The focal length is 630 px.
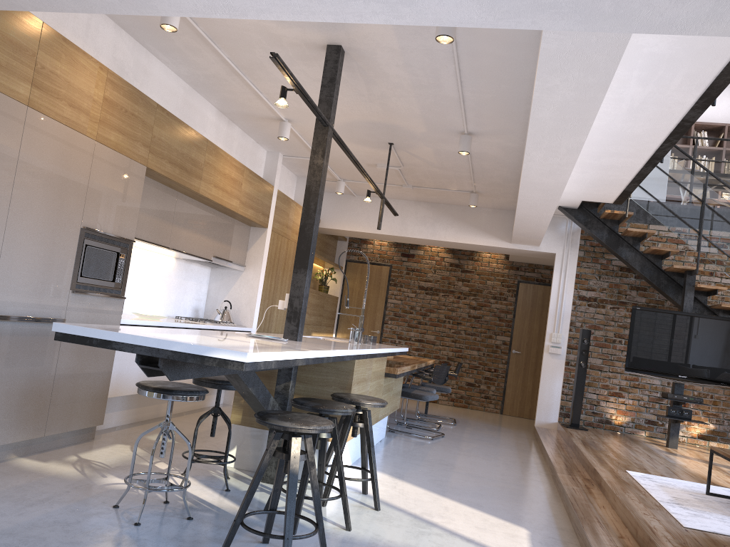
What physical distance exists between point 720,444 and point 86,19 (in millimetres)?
7954

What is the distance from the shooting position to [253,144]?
266 inches

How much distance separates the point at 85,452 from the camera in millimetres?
4091

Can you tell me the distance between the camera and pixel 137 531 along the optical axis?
2.86 metres

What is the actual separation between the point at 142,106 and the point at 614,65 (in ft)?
10.3

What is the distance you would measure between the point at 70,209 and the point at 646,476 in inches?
182

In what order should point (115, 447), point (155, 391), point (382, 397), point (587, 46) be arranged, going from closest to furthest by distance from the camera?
point (587, 46) → point (155, 391) → point (115, 447) → point (382, 397)

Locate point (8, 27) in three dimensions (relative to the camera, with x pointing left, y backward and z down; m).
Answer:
(1.84, -3.25, -1.32)

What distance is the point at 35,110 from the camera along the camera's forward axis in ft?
11.5

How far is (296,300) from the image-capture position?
4.04 metres

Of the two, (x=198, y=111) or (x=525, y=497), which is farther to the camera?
(x=198, y=111)

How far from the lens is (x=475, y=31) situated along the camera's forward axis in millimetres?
3715

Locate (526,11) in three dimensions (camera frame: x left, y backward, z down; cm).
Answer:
(-58, -225, -97)

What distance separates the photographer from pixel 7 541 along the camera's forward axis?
255 centimetres

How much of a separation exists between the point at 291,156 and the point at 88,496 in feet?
15.6

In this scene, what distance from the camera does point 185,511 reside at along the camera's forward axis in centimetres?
323

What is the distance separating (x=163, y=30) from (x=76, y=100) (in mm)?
883

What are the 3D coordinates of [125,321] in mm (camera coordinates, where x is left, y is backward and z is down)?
(1742, -4591, 279)

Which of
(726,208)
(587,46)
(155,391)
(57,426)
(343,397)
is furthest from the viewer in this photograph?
(726,208)

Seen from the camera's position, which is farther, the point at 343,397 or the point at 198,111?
the point at 198,111

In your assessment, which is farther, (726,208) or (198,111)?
(726,208)

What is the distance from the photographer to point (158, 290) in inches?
241

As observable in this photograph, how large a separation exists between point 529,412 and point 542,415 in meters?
1.75
